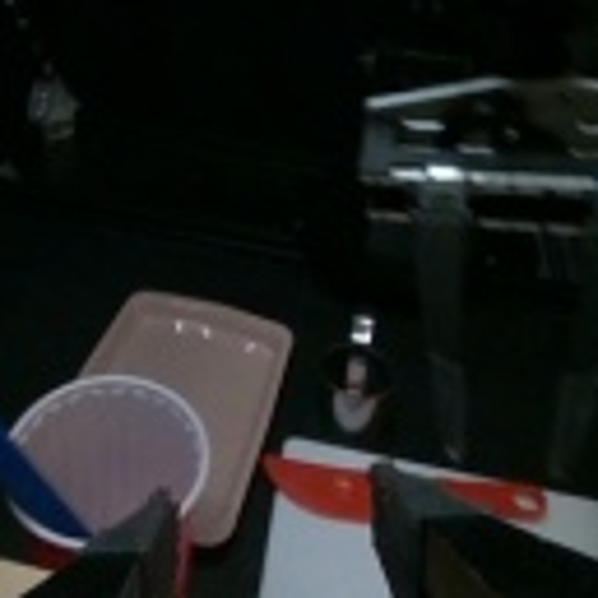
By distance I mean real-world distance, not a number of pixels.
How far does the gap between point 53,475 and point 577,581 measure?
1.081ft

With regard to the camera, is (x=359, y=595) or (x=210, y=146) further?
(x=210, y=146)

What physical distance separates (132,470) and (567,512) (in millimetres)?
310

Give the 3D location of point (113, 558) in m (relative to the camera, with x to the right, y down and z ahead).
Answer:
(-0.029, 0.030, 0.108)

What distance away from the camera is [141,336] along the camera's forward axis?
23.85 inches

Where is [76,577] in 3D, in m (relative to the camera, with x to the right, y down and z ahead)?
(-0.033, 0.031, 0.102)

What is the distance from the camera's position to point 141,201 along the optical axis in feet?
2.503

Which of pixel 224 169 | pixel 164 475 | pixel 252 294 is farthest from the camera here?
pixel 224 169

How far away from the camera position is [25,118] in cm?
82.4

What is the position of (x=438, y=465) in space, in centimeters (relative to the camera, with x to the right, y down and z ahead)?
(10.2, 9.3, 53.4)

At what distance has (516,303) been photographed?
716 millimetres

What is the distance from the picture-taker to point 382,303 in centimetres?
68.7

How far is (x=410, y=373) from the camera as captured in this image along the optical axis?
613 millimetres

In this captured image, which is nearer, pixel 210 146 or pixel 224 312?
pixel 224 312

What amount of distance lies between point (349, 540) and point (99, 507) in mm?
168

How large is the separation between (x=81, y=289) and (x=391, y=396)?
0.963 feet

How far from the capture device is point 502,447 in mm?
560

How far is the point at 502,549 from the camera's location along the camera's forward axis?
0.336 feet

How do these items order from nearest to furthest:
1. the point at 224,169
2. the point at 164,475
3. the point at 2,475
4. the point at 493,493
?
1. the point at 2,475
2. the point at 164,475
3. the point at 493,493
4. the point at 224,169

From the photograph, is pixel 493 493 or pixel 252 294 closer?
pixel 493 493

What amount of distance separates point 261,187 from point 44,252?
25.4cm

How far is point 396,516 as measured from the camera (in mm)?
128

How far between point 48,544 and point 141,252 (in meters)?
0.419
